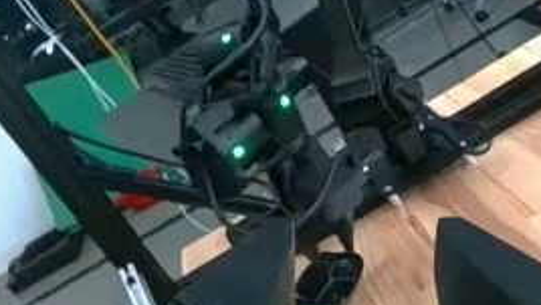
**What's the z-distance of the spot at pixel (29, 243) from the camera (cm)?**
373.4cm

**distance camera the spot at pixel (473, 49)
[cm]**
304.9cm

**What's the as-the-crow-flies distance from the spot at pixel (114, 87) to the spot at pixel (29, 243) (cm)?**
106.4cm

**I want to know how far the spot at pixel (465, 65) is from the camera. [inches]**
116.7in

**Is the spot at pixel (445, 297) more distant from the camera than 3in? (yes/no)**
yes

